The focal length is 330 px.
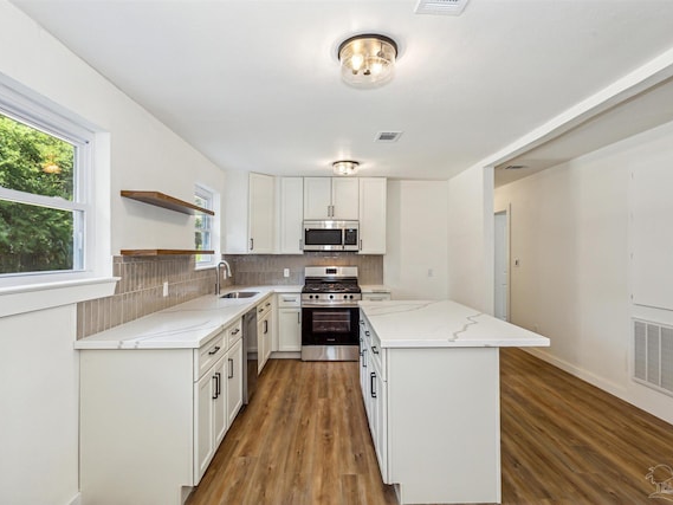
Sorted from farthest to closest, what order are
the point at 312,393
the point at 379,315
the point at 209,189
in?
1. the point at 209,189
2. the point at 312,393
3. the point at 379,315

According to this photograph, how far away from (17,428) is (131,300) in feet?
3.03

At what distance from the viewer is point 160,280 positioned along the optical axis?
2.58 metres

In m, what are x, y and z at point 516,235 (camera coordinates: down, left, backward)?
(-0.24, -2.56, -4.71)

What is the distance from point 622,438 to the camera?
2.41 meters

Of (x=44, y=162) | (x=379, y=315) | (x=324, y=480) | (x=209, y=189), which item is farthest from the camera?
(x=209, y=189)

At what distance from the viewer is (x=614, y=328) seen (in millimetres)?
3156

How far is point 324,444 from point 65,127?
98.7 inches

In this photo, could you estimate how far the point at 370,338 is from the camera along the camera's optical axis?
7.66 feet

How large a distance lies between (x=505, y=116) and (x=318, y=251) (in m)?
2.75

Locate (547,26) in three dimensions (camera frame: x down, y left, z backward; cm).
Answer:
(-101, -94, -148)

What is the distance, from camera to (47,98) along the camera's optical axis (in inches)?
60.2

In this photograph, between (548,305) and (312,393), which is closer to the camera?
(312,393)

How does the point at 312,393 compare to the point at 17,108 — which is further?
the point at 312,393

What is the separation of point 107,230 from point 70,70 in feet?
2.75

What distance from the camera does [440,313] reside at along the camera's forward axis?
2.42 m

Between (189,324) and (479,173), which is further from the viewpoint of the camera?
(479,173)

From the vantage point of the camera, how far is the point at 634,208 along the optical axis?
2.94 metres

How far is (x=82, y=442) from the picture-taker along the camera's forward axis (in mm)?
1713

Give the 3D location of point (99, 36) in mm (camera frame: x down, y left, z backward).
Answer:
(-1017, 1111, -1535)

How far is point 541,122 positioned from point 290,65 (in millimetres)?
2026

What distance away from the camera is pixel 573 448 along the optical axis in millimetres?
2274

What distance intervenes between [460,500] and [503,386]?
5.99ft
